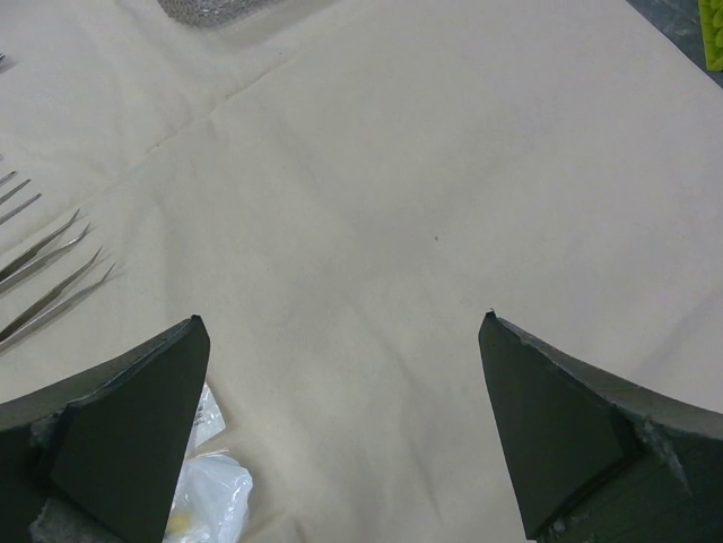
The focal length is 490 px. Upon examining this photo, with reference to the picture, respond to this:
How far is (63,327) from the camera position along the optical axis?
0.902ft

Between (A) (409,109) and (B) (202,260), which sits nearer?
(B) (202,260)

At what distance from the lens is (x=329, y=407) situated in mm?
276

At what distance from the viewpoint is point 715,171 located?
335 mm

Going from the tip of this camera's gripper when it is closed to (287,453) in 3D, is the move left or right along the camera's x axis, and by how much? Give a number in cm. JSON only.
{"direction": "left", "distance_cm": 3.5}

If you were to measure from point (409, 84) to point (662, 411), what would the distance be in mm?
296

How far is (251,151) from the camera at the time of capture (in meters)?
0.312

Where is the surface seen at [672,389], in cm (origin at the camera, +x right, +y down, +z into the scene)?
(18.6, 7.1, 29.5)

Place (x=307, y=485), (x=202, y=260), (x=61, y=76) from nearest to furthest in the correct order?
(x=307, y=485)
(x=202, y=260)
(x=61, y=76)

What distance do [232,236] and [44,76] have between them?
0.170m

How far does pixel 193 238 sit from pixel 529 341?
230 millimetres

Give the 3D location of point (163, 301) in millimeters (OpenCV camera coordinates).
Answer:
(-117, 18, 283)

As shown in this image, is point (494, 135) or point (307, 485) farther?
point (494, 135)

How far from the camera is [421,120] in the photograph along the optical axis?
0.327m

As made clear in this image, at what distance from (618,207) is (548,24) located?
144 mm

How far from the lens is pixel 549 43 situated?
351 millimetres

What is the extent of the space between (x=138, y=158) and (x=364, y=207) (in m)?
0.146

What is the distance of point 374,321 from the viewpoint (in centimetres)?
29.1

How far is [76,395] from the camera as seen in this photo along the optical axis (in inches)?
3.36

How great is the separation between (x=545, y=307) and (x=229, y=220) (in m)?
0.201

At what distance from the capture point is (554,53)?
0.349m

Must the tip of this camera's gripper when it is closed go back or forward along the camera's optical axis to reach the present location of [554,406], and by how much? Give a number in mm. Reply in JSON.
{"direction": "back", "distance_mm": 51}

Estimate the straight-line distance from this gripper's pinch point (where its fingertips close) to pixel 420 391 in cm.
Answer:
14.8

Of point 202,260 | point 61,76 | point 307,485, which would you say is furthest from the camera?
point 61,76

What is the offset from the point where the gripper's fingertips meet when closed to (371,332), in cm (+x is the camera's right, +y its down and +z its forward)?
(1.1, 1.8, 14.0)

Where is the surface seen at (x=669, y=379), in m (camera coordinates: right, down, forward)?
(0.184, 0.065, 0.296)
